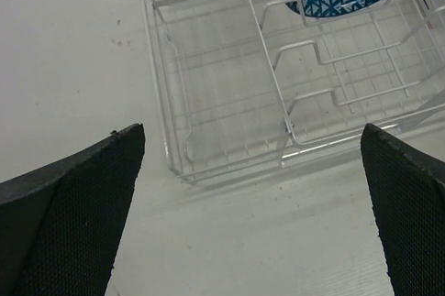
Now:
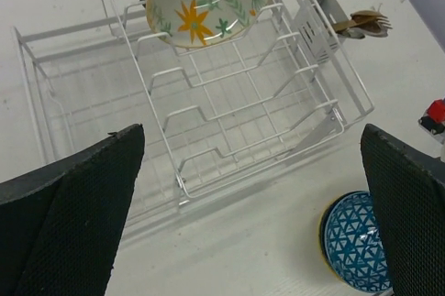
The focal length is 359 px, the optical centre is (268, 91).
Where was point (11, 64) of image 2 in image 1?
[135, 8]
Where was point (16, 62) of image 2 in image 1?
[139, 7]
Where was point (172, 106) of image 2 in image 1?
[280, 58]
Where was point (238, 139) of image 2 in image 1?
[348, 98]
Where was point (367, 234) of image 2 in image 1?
out of view
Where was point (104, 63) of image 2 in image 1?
[216, 11]
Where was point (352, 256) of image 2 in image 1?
out of view
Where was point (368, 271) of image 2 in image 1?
out of view
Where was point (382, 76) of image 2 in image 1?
out of view
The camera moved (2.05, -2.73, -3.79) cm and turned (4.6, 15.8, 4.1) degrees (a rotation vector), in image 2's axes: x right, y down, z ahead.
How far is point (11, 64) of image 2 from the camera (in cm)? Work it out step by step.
Match in image 1: (135, 8)
Lens distortion: small
Without the rotation = (135, 8) rotated by (-4.6, -15.8, -4.1) degrees = (4, 42)
Disparity in y = 42 - 64 = -22 px
Pixels from centre = 42 - 91 = -49 px
Depth = (focal length · move down - pixels from centre · move ahead) / disparity = (359 · (-2.73) - (-49) · (-3.79)) / (-22) = (-980.07 - 185.71) / (-22) = -1165.78 / (-22) = 53.0 cm
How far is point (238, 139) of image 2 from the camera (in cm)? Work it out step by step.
Match in image 1: (348, 98)
Lens distortion: small
Without the rotation = (348, 98) rotated by (-4.6, -15.8, -4.1) degrees = (249, 124)
Disparity in y = 124 - 139 = -15 px
Pixels from centre = 124 - 91 = 33 px
Depth = (focal length · move down - pixels from centre · move ahead) / disparity = (359 · (-2.73) - 33 · (-3.79)) / (-15) = (-980.07 - (-125.07)) / (-15) = -855 / (-15) = 57.0 cm
